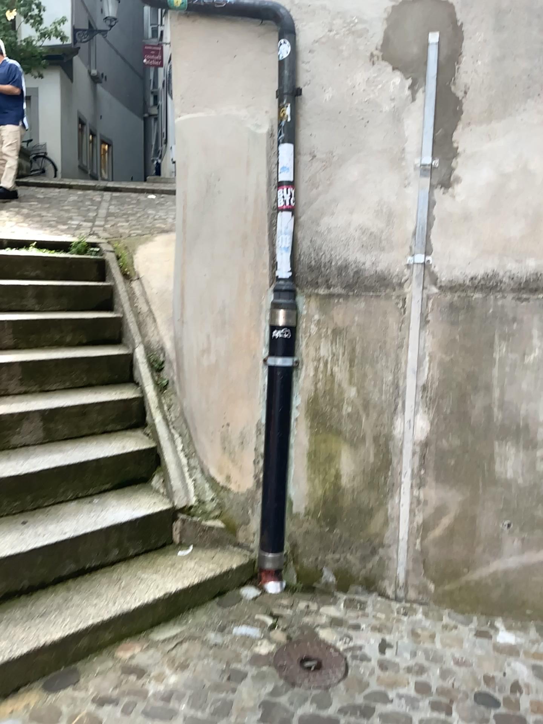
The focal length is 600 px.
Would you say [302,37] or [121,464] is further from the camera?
[121,464]

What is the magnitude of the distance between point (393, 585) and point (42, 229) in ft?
12.3

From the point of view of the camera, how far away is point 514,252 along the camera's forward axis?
241 cm

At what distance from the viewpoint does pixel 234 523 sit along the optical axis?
2.73m

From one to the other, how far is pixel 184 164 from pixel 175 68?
44cm

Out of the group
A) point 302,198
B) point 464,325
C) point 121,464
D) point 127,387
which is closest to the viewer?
point 464,325

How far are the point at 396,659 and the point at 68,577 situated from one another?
1278 millimetres

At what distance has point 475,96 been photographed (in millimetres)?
2447

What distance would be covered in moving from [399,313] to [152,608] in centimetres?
152

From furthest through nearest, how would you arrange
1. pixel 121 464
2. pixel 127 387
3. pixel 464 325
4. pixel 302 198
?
1. pixel 127 387
2. pixel 121 464
3. pixel 302 198
4. pixel 464 325

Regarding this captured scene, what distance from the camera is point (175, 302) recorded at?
113 inches

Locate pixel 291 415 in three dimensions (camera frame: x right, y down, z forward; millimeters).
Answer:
(91, 267, 2611)

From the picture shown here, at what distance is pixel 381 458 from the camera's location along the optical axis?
255 cm

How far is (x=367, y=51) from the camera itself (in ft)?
8.31

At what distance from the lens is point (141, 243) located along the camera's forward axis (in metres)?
4.68

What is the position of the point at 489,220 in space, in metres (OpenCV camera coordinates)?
(0.89, -0.54, 2.44)

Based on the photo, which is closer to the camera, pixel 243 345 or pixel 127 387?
pixel 243 345

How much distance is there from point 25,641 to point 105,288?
8.36ft

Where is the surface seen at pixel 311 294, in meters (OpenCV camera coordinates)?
(0.18, -0.26, 2.63)

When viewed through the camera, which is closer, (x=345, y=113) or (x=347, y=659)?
(x=347, y=659)

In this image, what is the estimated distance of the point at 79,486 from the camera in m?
2.72

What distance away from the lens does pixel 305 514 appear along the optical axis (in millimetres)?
2621

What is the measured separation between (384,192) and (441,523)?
1.41 m
